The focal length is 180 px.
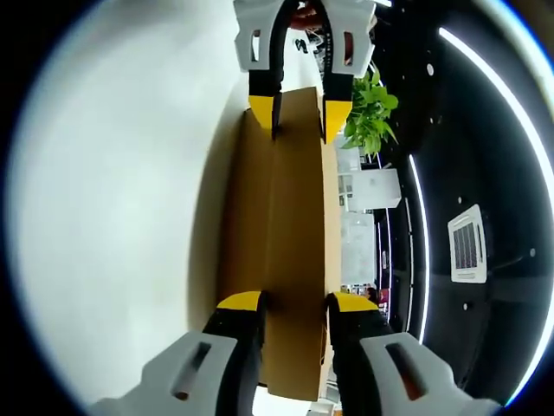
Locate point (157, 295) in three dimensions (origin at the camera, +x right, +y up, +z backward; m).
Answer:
(-0.090, -0.057, -0.090)

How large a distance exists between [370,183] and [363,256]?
458.3cm

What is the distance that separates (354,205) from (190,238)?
5436mm

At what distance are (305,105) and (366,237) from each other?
1.086 meters

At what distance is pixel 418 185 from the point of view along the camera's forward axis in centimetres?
346.7

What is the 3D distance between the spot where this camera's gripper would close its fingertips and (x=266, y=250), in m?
0.040

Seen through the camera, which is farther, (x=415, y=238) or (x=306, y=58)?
(x=415, y=238)

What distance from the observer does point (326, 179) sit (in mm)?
148

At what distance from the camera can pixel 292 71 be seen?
44.6 centimetres

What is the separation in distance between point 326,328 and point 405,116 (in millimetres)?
4992

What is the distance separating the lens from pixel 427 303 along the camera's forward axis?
2.772 m

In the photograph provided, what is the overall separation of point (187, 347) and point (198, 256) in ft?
0.315

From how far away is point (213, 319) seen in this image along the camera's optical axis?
0.234ft

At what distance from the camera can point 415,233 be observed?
4.165 metres

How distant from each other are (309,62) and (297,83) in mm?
599

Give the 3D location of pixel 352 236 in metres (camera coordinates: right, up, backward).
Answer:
(0.400, -0.157, -1.108)

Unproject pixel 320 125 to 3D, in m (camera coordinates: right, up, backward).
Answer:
(0.030, 0.085, -0.163)

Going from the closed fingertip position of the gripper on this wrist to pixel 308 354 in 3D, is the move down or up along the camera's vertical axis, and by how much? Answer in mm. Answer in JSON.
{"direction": "down", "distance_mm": 42}

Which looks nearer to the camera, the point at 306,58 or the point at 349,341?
the point at 349,341

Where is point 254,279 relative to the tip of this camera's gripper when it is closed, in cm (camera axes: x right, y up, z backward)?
(-3.8, 0.4, -0.1)

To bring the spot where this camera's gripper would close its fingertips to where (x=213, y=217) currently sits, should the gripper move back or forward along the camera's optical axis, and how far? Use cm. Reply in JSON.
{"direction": "forward", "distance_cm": 2.7}

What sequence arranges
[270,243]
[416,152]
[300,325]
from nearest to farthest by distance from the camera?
[300,325]
[270,243]
[416,152]

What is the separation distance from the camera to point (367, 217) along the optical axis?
114.2 centimetres

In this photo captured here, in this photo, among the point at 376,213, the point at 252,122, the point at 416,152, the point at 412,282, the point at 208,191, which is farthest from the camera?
the point at 376,213

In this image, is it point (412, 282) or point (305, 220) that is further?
point (412, 282)

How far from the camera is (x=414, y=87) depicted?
2.517 m

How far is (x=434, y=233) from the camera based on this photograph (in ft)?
9.621
